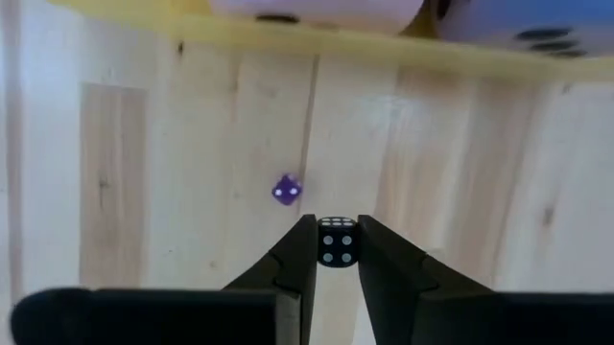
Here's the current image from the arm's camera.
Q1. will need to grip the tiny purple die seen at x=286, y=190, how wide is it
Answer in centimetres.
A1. roughly 1.3 centimetres

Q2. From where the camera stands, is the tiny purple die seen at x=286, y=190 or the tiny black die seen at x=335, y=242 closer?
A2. The tiny black die is the nearer one.

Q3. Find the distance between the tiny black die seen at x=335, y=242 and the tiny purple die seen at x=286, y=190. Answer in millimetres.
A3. It comes to 73 millimetres.

